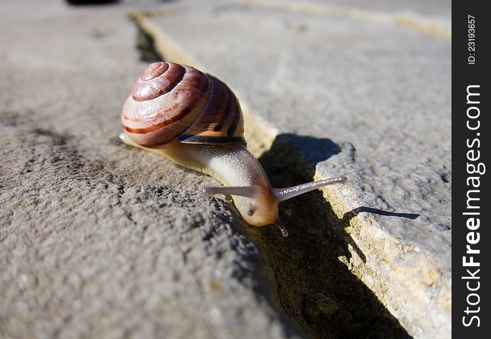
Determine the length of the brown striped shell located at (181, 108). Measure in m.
0.020 m.

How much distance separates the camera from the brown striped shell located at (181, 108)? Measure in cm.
10.6 cm.

